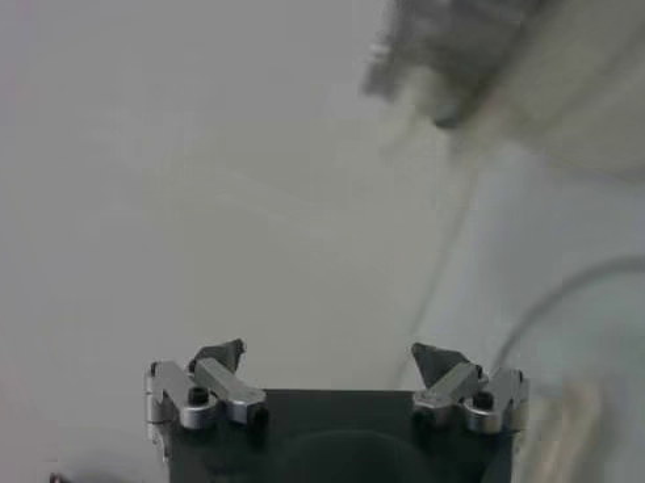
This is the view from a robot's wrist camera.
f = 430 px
more distant of the surface at (x=318, y=221) / the surface at (x=610, y=395):
The surface at (x=318, y=221).
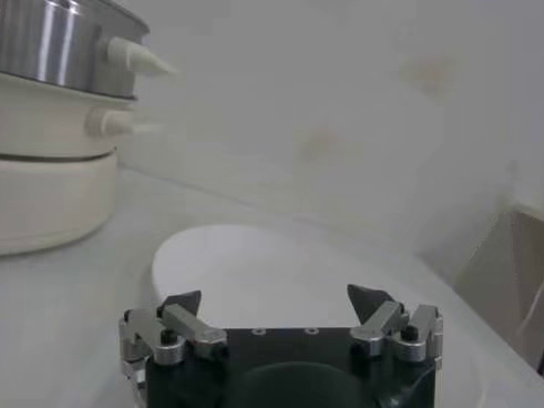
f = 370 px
more distant of the surface at (x=290, y=160) / the surface at (x=278, y=361):
The surface at (x=290, y=160).
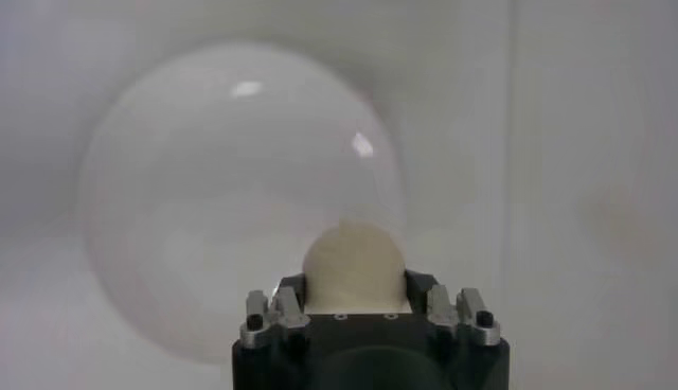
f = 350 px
more distant of the surface at (x=221, y=309) / the surface at (x=504, y=125):
The surface at (x=504, y=125).
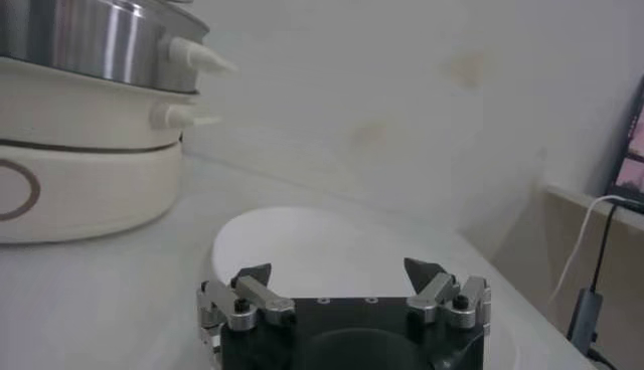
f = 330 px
more distant of the surface at (x=444, y=38) / the surface at (x=138, y=43):
The surface at (x=444, y=38).
